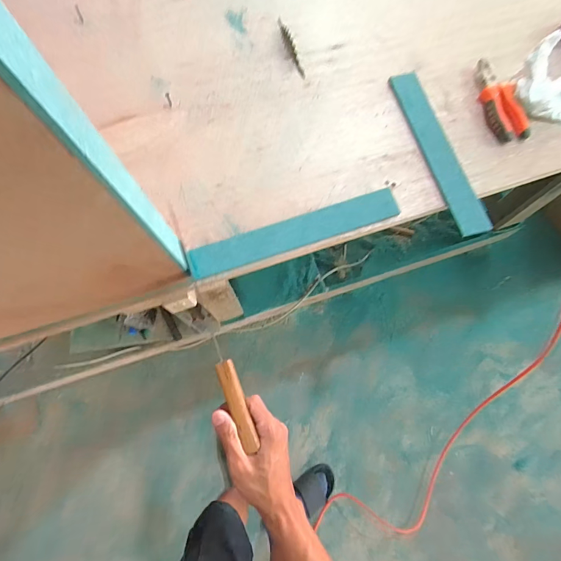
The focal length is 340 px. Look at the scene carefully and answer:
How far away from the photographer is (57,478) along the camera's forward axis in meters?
1.22

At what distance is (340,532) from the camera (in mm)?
1128

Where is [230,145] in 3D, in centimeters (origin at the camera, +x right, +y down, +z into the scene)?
(-9.2, -24.6, 62.5)

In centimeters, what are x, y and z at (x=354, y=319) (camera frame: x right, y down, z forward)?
(28.7, 15.3, 133.1)

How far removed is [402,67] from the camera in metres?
0.67

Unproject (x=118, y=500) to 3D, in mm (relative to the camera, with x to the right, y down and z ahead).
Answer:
(-565, 769, 1198)

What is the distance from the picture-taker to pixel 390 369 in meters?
1.30

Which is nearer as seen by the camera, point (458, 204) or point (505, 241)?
point (458, 204)

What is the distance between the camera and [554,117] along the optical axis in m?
0.62

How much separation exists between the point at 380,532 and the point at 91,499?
0.99 metres

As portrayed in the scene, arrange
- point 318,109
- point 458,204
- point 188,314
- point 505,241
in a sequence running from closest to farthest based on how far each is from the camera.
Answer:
point 458,204 < point 318,109 < point 188,314 < point 505,241

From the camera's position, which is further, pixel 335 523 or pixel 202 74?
pixel 335 523

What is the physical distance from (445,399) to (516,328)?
0.42 metres

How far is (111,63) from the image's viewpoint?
0.68 meters

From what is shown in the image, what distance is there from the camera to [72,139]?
216mm

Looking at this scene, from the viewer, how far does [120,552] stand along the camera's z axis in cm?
115.1

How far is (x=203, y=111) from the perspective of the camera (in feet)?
2.12

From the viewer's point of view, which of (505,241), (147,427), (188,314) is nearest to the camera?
(188,314)

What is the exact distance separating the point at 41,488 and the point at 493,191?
1.63m

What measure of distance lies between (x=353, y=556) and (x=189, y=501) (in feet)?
1.86

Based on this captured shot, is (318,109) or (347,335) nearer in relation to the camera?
(318,109)

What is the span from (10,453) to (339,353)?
1.24 metres

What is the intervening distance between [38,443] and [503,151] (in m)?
1.63
